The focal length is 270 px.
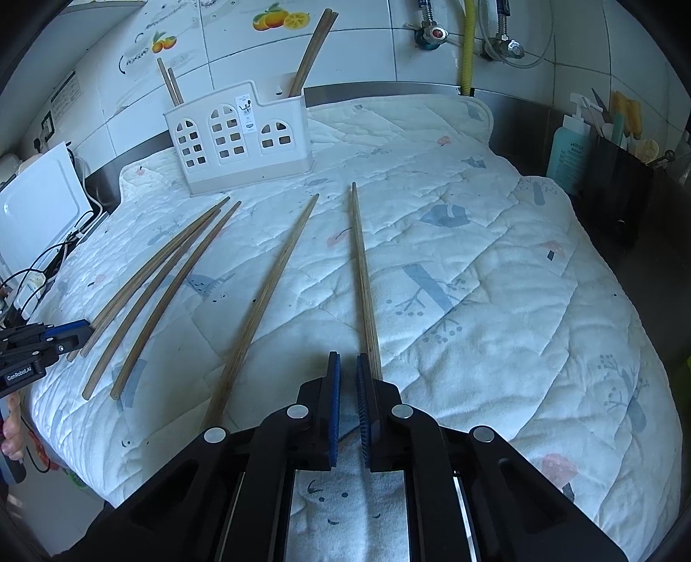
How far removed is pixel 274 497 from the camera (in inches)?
1.81

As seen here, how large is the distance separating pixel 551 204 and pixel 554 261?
0.311 ft

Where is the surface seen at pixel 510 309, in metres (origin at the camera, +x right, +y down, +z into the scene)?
(0.099, 0.009, 0.137)

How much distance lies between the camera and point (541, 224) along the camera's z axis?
19.2 cm

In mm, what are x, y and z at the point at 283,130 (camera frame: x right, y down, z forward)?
(-74, -198, 274)

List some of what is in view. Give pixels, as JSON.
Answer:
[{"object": "black utensil container", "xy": [616, 190]}, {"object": "teal bottle", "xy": [568, 151]}]

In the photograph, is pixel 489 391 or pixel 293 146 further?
pixel 293 146

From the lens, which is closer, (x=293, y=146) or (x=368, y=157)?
(x=293, y=146)

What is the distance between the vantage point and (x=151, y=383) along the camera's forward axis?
126mm

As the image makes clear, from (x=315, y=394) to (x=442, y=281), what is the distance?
11.0 cm

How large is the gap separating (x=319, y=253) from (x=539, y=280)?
16.1cm

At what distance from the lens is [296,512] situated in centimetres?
8.0

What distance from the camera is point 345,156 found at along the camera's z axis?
35.8 centimetres

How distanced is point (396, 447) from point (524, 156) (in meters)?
0.551

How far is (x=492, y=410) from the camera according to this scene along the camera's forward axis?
10.0cm

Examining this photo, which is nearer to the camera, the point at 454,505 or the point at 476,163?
the point at 454,505

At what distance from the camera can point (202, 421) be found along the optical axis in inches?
4.34

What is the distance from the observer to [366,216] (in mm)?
222
